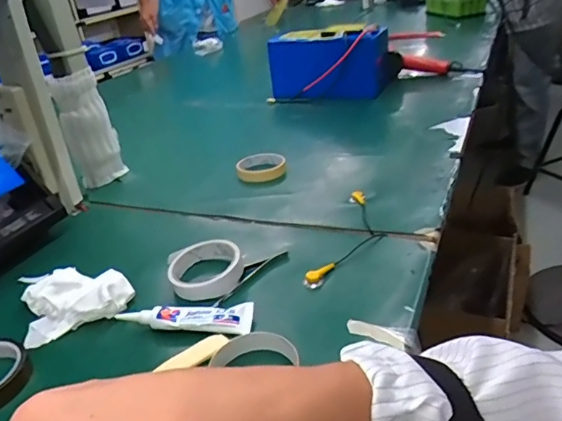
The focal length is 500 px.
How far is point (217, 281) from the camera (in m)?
0.595
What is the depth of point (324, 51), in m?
1.118
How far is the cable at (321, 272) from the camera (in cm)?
64.5
